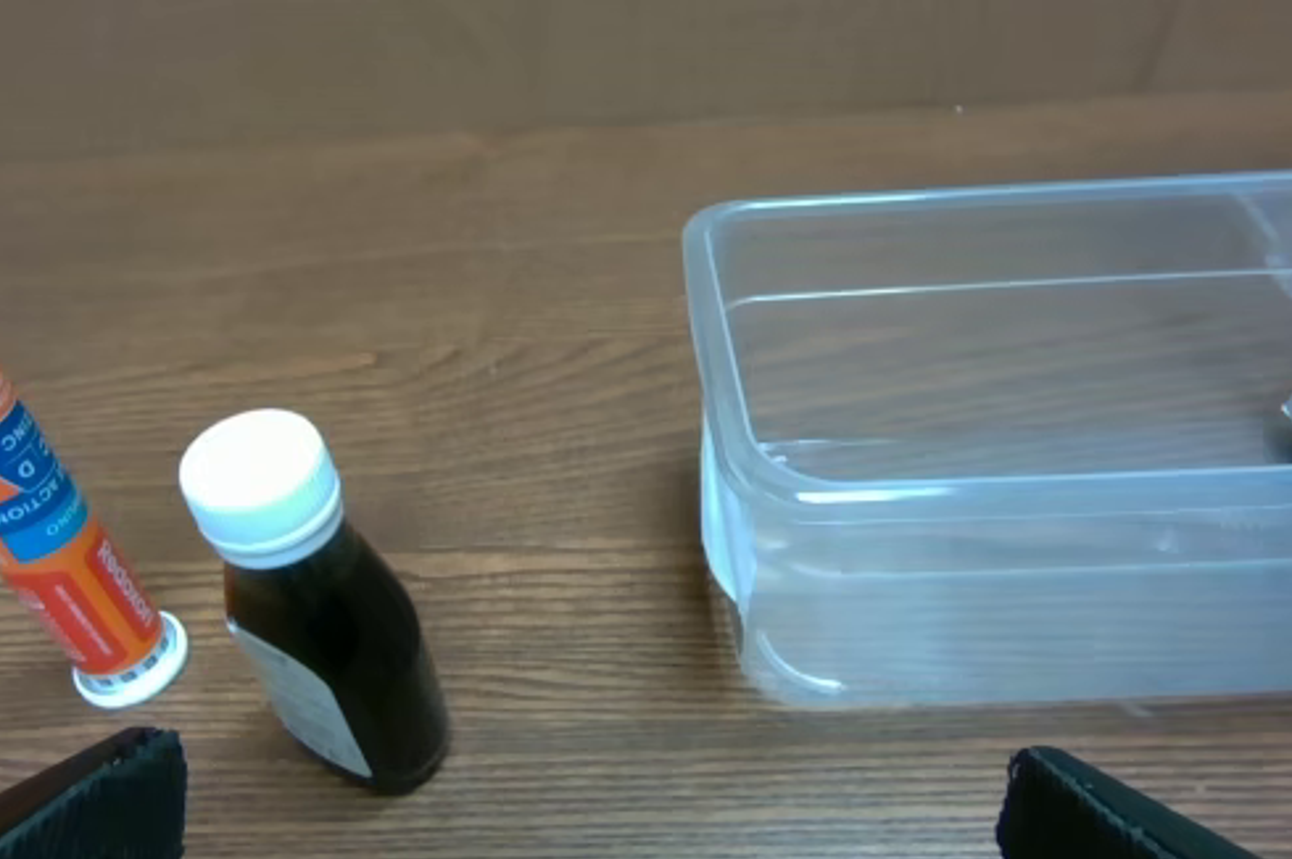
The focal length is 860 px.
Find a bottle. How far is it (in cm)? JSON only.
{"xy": [320, 615], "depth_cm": 19.0}
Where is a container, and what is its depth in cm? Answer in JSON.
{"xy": [1029, 515], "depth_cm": 18.4}
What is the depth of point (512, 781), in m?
0.24
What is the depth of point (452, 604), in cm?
28.6
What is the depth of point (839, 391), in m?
0.32
